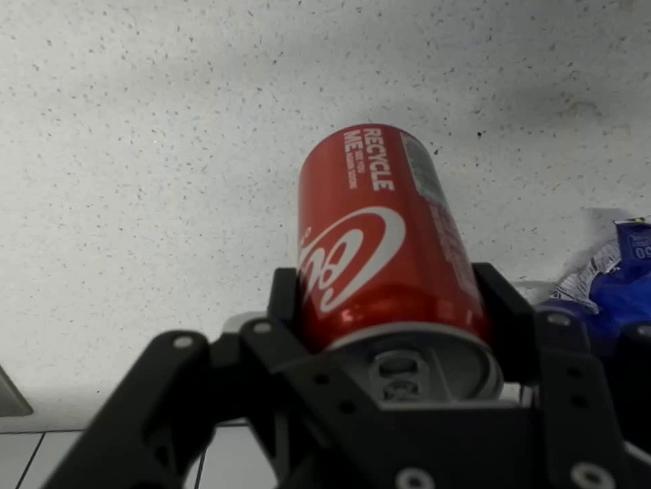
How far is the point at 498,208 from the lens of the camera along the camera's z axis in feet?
1.164

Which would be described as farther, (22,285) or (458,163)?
(22,285)

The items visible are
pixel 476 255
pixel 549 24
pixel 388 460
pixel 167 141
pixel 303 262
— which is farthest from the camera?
pixel 476 255

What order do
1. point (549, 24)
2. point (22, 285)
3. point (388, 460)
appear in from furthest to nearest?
point (22, 285)
point (549, 24)
point (388, 460)

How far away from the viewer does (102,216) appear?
0.370 m

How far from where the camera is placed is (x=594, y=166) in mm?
333

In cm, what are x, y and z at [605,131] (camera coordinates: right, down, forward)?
(17.0, -6.9, 31.8)

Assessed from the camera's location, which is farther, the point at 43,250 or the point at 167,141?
the point at 43,250

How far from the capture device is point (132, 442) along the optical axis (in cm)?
8.4

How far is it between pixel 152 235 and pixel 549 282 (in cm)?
30.9

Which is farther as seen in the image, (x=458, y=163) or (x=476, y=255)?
(x=476, y=255)

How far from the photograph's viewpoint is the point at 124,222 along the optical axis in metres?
0.372

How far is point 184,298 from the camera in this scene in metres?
0.421

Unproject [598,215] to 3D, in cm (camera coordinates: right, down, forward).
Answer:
(18.6, -2.0, 35.7)

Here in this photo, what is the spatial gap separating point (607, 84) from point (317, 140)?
0.561 feet

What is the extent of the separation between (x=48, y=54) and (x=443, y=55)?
0.236 meters

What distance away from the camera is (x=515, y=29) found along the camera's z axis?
0.924 feet

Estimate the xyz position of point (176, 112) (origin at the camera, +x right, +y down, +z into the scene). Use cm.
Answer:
(-9.6, -8.5, 31.6)

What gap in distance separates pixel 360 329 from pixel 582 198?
286 mm

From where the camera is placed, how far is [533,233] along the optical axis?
0.368 m

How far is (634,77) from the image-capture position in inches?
11.68

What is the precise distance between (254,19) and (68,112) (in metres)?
0.140

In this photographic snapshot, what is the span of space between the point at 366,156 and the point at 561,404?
0.324 ft
